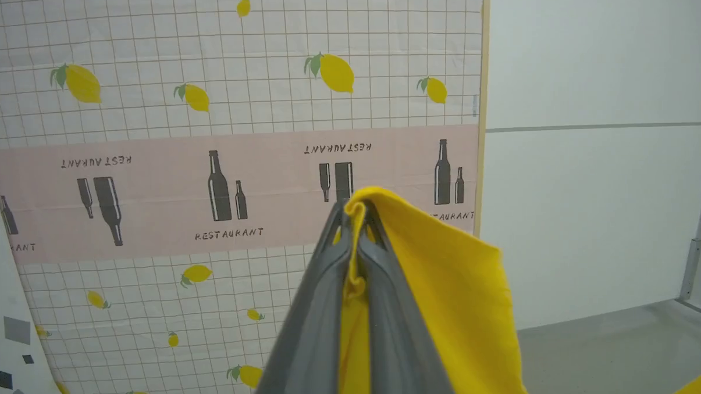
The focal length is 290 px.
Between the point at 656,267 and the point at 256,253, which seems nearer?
the point at 256,253

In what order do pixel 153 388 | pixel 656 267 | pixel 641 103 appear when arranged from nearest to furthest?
pixel 153 388 < pixel 641 103 < pixel 656 267

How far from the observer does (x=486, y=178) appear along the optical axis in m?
0.993

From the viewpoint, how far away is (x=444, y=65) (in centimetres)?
71.3

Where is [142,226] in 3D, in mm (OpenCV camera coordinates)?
(-519, 73, 687)

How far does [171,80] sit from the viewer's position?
0.619 meters

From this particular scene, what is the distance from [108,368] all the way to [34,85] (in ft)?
2.504

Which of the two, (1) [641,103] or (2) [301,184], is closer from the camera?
(2) [301,184]

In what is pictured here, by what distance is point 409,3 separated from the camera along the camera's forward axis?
0.663 metres

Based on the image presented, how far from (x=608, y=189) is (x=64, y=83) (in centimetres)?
172.0

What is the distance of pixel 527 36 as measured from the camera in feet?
2.914

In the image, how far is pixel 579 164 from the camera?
1034 millimetres

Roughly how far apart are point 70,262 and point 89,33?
0.556 m

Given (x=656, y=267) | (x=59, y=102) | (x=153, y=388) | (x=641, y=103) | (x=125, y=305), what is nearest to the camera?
(x=59, y=102)

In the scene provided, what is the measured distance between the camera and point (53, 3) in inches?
21.17

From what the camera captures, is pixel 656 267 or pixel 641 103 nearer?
pixel 641 103

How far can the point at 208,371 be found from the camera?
2.663 feet

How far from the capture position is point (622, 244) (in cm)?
115.5

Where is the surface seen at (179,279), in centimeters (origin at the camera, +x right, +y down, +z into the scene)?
(-44.9, 21.6, 73.4)

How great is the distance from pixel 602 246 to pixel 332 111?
4.022 ft

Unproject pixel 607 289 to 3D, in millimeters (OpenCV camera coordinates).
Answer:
(1091, 394, 1197)

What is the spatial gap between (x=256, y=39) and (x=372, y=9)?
278mm

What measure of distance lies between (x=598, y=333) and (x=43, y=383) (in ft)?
6.575
